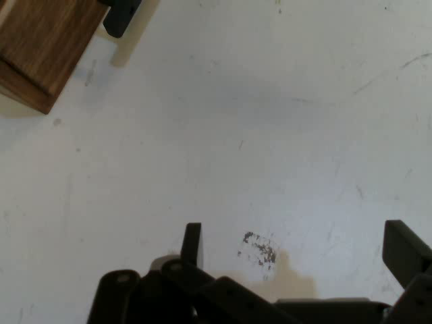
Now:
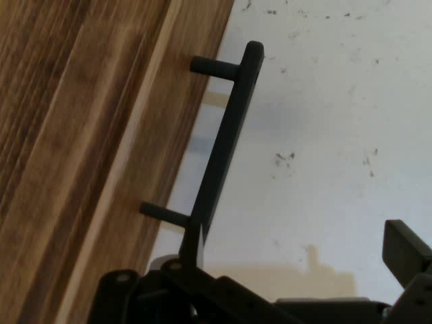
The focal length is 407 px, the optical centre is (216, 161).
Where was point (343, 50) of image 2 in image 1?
out of view
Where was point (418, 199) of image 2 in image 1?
[312, 35]
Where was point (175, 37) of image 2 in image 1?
out of view
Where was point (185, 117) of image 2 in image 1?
out of view
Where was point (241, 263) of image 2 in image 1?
[160, 70]
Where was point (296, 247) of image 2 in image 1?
[208, 62]
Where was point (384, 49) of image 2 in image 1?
out of view
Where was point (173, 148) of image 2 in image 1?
out of view
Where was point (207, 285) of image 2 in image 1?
on the gripper
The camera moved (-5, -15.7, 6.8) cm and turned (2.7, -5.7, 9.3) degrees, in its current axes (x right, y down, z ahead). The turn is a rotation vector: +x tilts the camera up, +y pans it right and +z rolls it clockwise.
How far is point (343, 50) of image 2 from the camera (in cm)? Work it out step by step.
Same point in image 1: out of view, so can't triangulate
Depth ≈ 38.6 cm
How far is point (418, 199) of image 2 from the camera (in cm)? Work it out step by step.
Same point in image 1: (312, 35)
Lens distortion: small
With the camera's turn undone = (312, 35) rotated by (-2.7, 5.7, -9.3) degrees = (333, 35)
Disparity in y = 35 − 199 = -164 px
Pixels from centre = 35 − 161 = -126 px
Depth = (focal length × move down − pixels from centre × move ahead) ÷ disparity = (407 × (-15.7) − (-126) × 6.8) ÷ (-164) = (-6389.9 − (-856.8)) ÷ (-164) = -5533.1 ÷ (-164) = 33.7 cm
